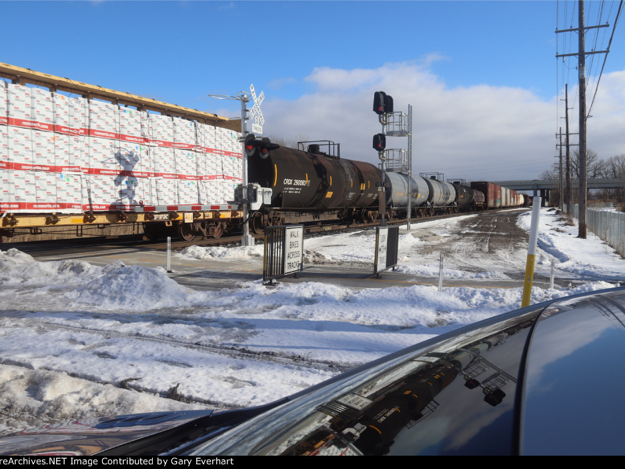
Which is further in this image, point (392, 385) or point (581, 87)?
point (581, 87)

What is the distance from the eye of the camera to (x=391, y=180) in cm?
2854

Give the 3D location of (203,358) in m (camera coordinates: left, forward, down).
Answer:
(1.24, 5.06, 1.42)

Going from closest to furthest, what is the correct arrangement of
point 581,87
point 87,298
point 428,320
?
point 428,320 → point 87,298 → point 581,87

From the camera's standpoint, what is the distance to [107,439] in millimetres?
2085

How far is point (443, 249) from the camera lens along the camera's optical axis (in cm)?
1702

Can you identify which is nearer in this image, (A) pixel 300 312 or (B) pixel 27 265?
(A) pixel 300 312

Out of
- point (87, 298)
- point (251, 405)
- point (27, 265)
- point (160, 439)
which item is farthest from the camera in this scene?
point (27, 265)

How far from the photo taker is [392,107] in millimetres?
17082

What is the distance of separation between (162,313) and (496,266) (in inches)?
385

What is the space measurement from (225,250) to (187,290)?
17.8 feet

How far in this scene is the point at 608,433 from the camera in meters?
0.92

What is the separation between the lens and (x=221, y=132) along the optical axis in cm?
1815

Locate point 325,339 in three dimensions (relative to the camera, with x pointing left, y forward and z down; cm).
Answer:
(-17, 580, 138)

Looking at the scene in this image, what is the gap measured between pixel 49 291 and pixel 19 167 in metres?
4.85

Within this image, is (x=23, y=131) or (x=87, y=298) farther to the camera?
(x=23, y=131)

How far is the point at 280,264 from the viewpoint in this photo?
10.1 m

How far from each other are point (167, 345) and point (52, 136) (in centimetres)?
967

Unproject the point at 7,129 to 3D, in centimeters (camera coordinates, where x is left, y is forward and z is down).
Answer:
(782, 1126, -271)

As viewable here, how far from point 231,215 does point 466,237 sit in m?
11.6

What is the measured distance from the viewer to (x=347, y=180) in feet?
78.6

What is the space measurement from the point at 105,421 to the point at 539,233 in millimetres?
25286

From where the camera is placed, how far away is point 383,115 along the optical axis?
1759 cm
